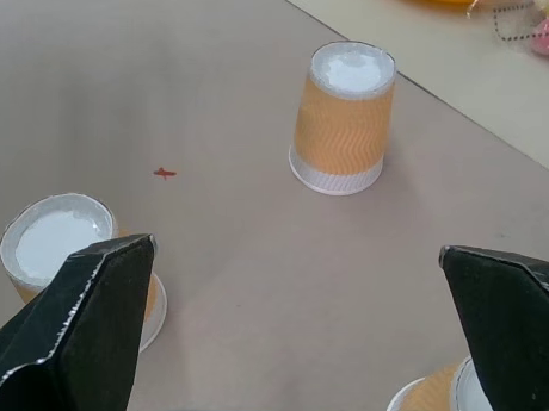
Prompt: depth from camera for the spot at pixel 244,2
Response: ~48.5 cm

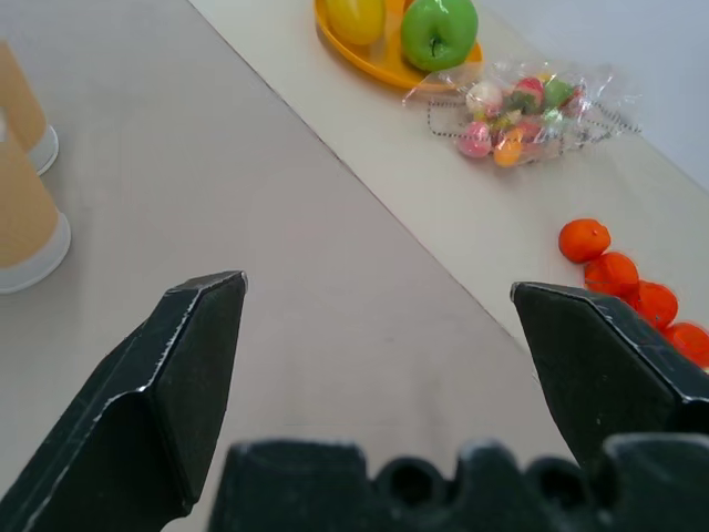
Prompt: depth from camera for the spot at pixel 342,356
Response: ~28.3 cm

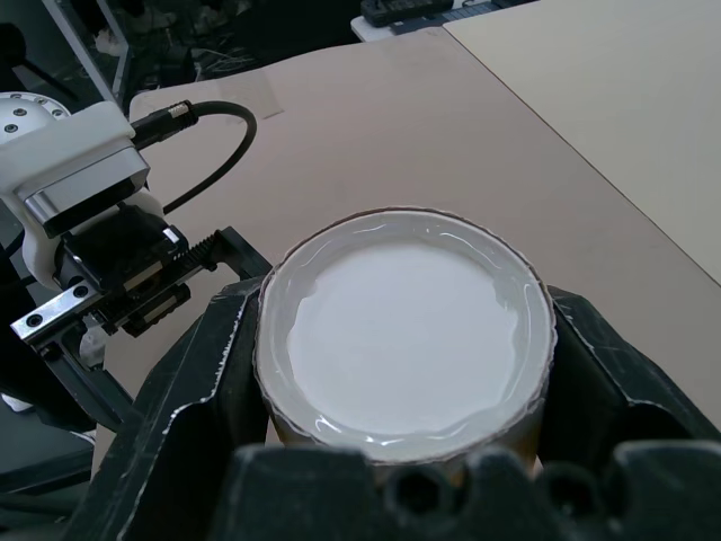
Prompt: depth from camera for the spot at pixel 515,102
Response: ~43.1 cm

